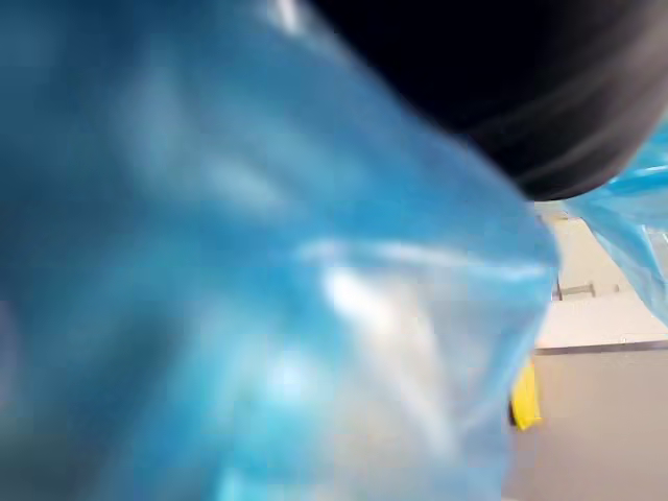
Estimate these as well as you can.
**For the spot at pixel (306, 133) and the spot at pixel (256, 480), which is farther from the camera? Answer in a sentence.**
The spot at pixel (256, 480) lies farther out.

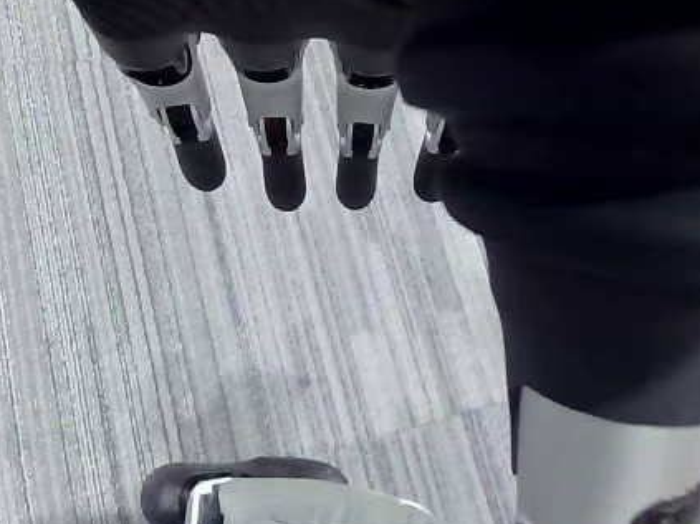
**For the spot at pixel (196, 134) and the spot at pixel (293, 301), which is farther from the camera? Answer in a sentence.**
The spot at pixel (293, 301) lies farther out.

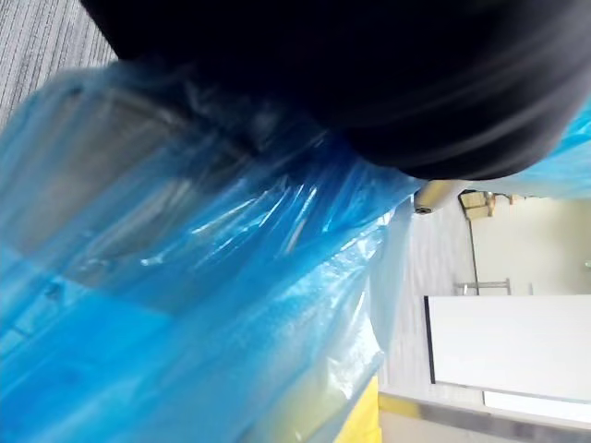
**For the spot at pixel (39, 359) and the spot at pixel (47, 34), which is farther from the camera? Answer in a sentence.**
The spot at pixel (47, 34) lies farther out.

